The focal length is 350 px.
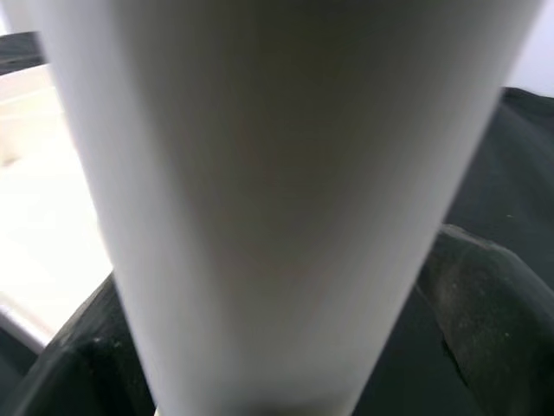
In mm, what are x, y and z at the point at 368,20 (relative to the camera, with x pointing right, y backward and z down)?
(11, -43, -23)

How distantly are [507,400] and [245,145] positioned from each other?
0.207 feet

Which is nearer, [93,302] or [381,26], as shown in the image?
[381,26]

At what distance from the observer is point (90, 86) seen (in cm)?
5.7

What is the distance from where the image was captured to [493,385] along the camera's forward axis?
0.211 feet

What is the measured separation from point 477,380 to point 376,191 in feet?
0.142

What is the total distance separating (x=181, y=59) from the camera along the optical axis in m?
0.050

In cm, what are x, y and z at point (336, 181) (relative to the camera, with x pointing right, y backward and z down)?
(0.9, -5.1, -0.3)

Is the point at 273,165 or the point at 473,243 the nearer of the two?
the point at 273,165

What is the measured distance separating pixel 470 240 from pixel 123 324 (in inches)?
2.81

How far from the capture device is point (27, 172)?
10.75 inches

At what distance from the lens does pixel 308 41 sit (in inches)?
1.65

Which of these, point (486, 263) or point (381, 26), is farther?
point (486, 263)

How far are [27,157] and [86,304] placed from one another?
11.08 inches

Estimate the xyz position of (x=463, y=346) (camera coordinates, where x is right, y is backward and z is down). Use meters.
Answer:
(0.038, -0.072, 0.029)

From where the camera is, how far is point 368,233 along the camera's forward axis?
2.57 inches

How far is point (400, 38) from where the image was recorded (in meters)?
0.047

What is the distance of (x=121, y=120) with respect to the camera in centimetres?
5.4

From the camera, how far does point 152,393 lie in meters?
0.070

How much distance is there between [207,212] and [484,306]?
0.178ft
